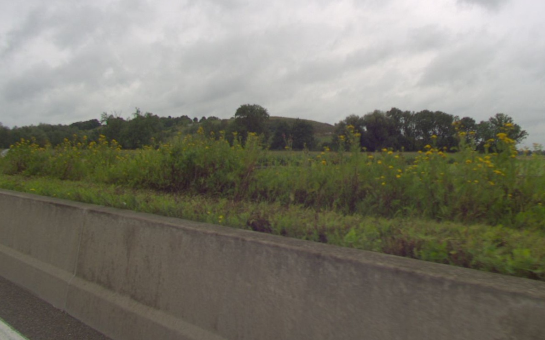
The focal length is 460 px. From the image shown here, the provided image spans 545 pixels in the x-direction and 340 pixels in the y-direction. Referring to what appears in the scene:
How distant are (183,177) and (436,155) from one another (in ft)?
12.0

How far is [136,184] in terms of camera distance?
286 inches

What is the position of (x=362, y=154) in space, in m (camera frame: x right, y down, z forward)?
(1.06, -0.18, 5.33)

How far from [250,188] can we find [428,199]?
2.29 meters

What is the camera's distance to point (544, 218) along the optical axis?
3193mm

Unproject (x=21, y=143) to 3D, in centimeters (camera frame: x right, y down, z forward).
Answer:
(-589, -64, 1121)

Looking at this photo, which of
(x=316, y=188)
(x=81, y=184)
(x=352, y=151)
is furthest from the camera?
(x=81, y=184)

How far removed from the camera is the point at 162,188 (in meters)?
6.70

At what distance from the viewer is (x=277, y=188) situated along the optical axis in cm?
527

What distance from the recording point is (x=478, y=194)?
11.5 ft

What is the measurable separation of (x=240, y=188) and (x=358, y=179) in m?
1.82

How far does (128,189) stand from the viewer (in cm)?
707

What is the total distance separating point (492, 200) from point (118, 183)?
231 inches

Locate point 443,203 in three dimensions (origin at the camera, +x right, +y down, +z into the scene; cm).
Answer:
(151, 29, 400)

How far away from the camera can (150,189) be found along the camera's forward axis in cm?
677

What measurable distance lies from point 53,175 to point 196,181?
465cm

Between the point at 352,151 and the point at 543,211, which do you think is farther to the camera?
the point at 352,151

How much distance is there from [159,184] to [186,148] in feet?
2.26

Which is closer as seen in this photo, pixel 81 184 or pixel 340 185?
pixel 340 185

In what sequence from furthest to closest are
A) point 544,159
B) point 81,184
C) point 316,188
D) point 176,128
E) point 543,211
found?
point 81,184
point 176,128
point 316,188
point 544,159
point 543,211

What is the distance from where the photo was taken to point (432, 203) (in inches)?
170

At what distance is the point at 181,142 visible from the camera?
25.3 ft
